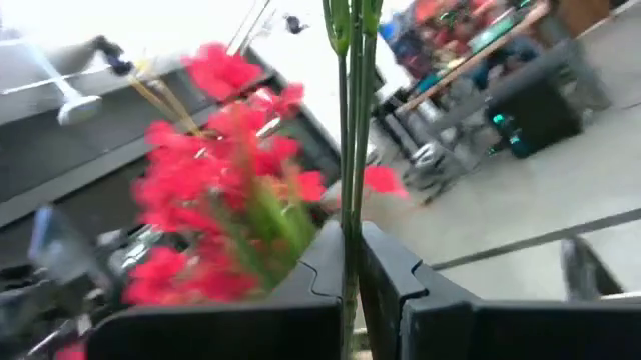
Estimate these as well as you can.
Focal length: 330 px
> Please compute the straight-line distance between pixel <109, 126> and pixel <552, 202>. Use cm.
I'd say 421.6 cm.
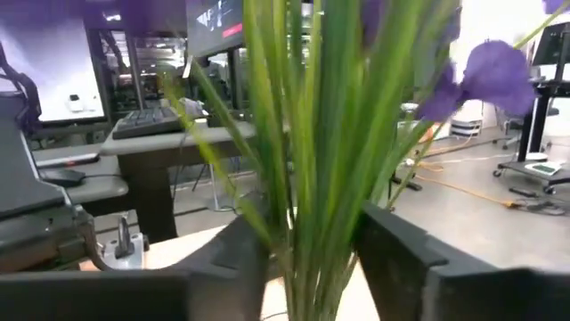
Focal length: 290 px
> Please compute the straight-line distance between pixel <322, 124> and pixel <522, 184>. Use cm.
I'd say 357.7 cm.
